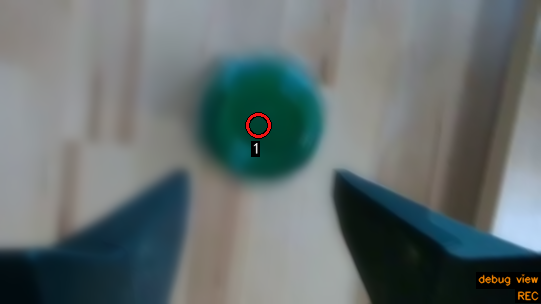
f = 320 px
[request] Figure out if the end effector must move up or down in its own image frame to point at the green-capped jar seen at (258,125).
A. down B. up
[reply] B
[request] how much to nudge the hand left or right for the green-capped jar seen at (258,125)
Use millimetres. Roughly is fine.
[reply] left 2 mm
